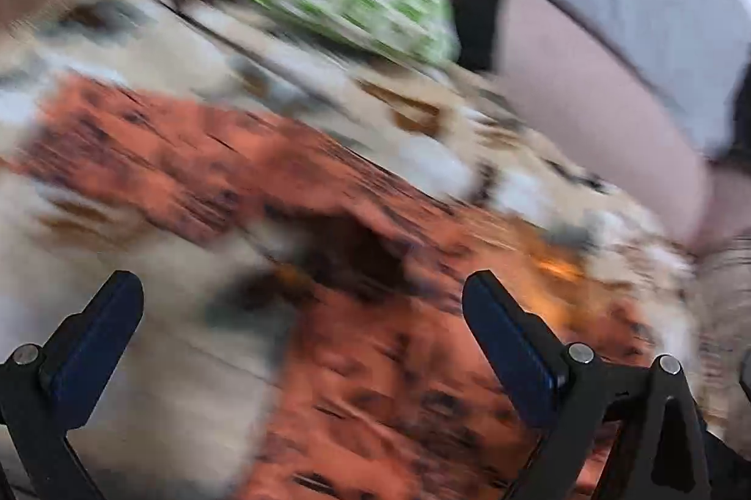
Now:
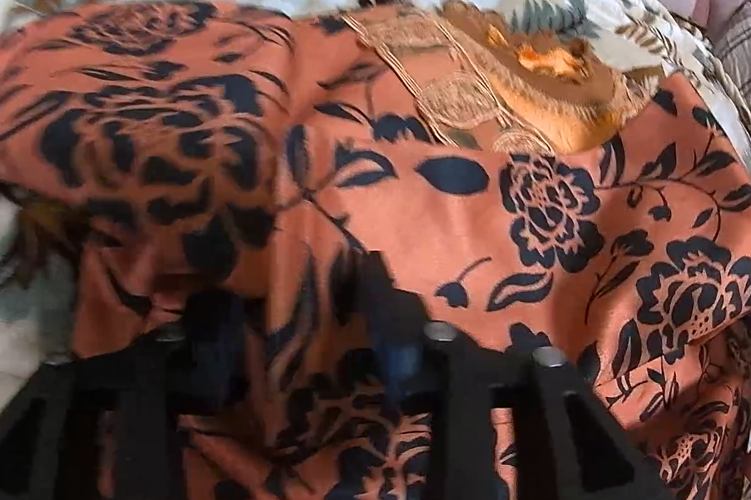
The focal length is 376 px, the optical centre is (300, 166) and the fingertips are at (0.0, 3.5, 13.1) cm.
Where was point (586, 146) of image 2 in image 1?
[563, 327]
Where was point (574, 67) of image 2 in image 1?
[571, 276]
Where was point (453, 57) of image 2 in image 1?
[507, 256]
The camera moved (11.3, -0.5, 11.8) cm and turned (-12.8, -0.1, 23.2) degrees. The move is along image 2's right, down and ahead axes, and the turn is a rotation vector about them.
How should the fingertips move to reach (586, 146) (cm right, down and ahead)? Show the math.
Same point in image 1: (563, 327)
Lens distortion: too large to triangulate
Depth ≈ 18.3 cm
Right of the camera ≈ 17.7 cm
Down from the camera ≈ -1.2 cm
Offset = (right, down, depth) - fingertips = (17.7, -1.2, 18.3) - (0.0, 3.5, 13.1) = (17.7, -4.7, 5.2) cm
Between the fingers? no
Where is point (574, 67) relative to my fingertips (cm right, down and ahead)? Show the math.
Same point in image 1: (571, 276)
Lens distortion: too large to triangulate
Depth ≈ 21.8 cm
Right of the camera ≈ 20.3 cm
Down from the camera ≈ -7.3 cm
Offset = (right, down, depth) - fingertips = (20.3, -7.3, 21.8) - (0.0, 3.5, 13.1) = (20.3, -10.8, 8.7) cm
Between the fingers? no
